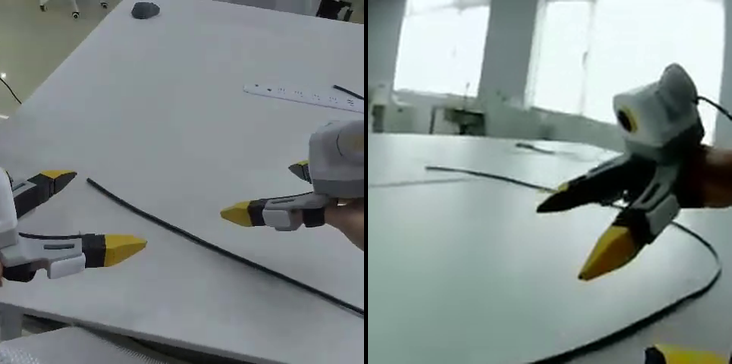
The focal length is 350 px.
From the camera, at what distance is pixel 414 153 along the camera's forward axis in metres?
0.898

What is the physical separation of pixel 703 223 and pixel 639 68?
2.069 metres

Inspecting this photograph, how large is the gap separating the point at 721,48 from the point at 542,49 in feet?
5.329

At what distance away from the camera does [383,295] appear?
0.257 metres

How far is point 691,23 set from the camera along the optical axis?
230.7 centimetres

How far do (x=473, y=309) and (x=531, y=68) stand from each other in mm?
3040

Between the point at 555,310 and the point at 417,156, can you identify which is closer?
the point at 555,310

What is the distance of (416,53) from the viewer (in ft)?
13.417

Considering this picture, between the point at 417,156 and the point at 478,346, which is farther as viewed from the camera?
the point at 417,156

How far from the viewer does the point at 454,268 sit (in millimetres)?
340

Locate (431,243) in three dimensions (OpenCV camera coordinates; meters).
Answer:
(-0.137, 0.072, 0.383)

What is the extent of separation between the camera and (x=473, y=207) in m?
0.555

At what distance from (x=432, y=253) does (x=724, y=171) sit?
0.314 metres

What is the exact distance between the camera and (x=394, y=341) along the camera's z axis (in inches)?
8.17

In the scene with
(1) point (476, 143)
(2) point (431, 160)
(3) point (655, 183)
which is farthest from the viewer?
(1) point (476, 143)

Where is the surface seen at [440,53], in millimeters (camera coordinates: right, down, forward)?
(-1230, -1565, 3818)

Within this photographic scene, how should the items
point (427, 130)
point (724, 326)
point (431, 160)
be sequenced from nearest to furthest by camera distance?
point (724, 326) → point (431, 160) → point (427, 130)

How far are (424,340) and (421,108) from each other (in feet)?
12.713

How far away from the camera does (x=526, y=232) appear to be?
0.493 m

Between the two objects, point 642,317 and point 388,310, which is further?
point 642,317

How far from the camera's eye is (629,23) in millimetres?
2594

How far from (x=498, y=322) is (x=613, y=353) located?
101 mm

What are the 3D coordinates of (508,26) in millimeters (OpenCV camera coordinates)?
(-335, -1526, 3185)
